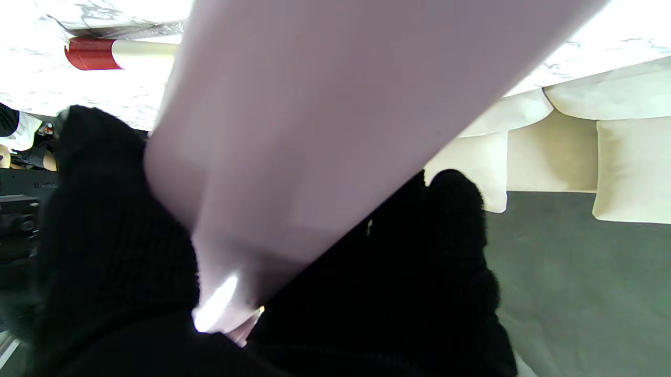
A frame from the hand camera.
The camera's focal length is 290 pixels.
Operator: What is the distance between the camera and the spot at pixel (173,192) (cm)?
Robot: I'd estimate 6.7 centimeters.
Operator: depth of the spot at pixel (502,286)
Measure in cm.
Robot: That's 51.9 centimeters.
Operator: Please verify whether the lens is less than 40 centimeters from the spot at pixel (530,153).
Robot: No
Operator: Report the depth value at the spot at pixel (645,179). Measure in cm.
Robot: Maybe 38.5 centimeters.
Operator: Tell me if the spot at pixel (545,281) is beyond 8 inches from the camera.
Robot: Yes
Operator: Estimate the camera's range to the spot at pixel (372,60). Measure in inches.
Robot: About 2.0 inches from the camera.
